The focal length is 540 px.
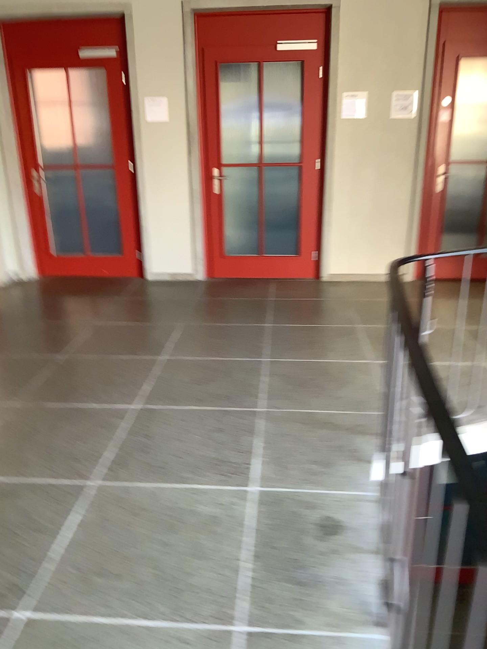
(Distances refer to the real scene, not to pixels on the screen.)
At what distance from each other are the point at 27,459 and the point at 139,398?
71 centimetres

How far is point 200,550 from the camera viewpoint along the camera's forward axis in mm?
1946

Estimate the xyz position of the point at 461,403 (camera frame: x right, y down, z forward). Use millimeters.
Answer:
(1165, 432, 2906)

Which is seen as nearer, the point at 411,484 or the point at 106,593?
the point at 411,484

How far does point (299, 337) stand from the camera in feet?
12.8

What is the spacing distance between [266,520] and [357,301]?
2.88 meters

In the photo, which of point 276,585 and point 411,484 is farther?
point 276,585

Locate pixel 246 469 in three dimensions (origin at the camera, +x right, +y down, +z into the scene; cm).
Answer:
(1, 65, 240)

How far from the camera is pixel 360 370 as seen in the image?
132 inches

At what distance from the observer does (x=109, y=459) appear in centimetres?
249

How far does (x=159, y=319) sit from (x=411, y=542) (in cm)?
325

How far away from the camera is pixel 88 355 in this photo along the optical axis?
3.69 m

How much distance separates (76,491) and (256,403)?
1.08 m

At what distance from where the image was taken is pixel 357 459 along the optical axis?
2.46 metres

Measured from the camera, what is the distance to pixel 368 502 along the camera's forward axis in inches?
85.4

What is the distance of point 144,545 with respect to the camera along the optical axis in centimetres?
197

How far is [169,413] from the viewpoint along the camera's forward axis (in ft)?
9.47

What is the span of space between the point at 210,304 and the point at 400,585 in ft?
11.2

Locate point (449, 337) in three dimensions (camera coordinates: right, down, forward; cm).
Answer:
(145, 10, 385)

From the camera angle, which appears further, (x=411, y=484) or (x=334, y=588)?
(x=334, y=588)

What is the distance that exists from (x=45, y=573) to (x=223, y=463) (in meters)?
0.86
